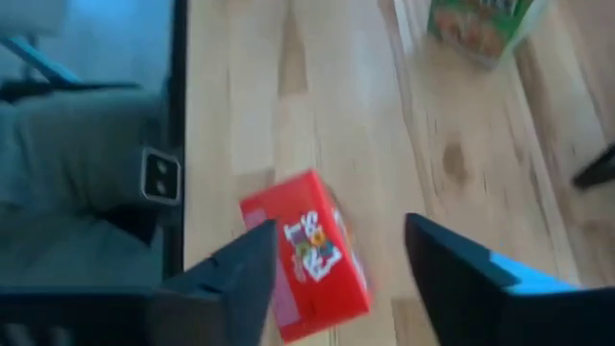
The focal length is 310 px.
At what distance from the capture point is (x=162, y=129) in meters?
0.33

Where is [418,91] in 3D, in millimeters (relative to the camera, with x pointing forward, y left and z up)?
(279, -93, 73)

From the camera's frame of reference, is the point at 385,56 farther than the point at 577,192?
Yes

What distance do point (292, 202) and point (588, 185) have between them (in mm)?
218

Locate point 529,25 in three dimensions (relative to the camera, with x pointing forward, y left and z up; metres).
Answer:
(0.247, -0.172, 0.118)

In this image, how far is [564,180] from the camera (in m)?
0.24

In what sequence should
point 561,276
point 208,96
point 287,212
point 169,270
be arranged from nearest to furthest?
1. point 287,212
2. point 561,276
3. point 169,270
4. point 208,96

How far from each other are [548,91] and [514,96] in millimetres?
25

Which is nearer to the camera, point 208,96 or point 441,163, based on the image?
point 441,163

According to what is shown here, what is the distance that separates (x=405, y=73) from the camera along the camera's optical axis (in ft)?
0.94

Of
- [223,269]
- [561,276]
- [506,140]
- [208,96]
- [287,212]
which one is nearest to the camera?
[223,269]

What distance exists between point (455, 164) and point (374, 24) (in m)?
0.16

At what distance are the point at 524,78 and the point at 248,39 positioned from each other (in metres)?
0.26

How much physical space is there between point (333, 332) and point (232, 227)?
0.411 feet

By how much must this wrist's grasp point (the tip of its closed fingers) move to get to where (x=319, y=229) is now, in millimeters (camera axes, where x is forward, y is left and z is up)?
(33, 8, -6)

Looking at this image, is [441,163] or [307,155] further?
[307,155]

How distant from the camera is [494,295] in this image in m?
0.06

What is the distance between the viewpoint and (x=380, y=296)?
247mm

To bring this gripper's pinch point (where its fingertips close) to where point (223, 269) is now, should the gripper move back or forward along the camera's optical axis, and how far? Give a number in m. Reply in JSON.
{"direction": "back", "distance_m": 0.042}

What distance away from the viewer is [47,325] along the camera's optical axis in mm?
37

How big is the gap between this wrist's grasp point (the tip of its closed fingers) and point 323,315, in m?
0.05

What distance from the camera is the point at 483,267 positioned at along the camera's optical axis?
67 millimetres

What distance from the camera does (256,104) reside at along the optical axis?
1.024 ft

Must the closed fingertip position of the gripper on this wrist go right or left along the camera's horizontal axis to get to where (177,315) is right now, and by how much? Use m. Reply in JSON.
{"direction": "left", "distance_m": 0.030}

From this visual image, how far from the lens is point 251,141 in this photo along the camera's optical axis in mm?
303

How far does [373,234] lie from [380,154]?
69mm

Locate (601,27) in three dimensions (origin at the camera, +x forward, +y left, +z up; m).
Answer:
(0.257, -0.237, 0.121)
